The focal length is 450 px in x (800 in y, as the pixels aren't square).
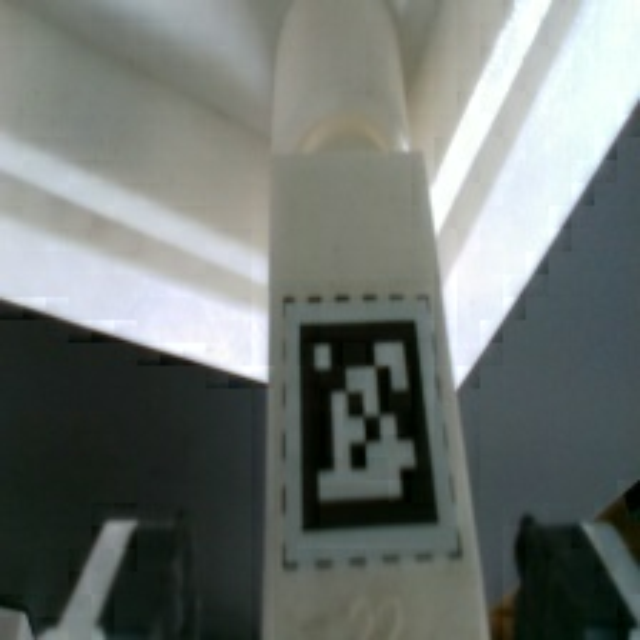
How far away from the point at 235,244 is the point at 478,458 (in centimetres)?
15.8

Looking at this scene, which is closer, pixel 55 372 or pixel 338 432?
pixel 338 432

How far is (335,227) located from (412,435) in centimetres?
2.4

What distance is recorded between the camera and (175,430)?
20.8 cm

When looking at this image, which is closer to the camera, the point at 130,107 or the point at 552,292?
the point at 130,107

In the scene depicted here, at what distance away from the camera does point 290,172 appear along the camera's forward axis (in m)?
0.08

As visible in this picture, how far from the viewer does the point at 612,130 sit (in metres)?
0.10

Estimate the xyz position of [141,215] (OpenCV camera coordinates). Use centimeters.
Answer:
(-4.2, -1.3, 10.5)

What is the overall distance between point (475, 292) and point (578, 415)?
113 millimetres

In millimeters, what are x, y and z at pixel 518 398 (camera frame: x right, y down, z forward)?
(85, 21, 199)

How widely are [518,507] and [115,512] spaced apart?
8.61 inches

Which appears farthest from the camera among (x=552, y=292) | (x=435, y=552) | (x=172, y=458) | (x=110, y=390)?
(x=172, y=458)

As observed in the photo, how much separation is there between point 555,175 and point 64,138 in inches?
4.36

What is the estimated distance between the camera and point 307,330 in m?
0.07

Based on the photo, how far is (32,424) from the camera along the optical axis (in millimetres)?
204

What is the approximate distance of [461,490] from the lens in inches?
2.47

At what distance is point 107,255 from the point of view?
108 mm

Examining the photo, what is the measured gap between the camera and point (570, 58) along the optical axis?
9.1 cm

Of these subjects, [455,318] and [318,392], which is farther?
[455,318]

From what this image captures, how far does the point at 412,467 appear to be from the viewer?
64 millimetres

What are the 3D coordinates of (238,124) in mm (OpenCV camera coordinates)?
(-23, -28, 119)

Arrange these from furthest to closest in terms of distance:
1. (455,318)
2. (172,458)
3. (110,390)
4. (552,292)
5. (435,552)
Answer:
(172,458) > (110,390) > (552,292) > (455,318) > (435,552)

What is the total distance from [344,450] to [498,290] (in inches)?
2.86
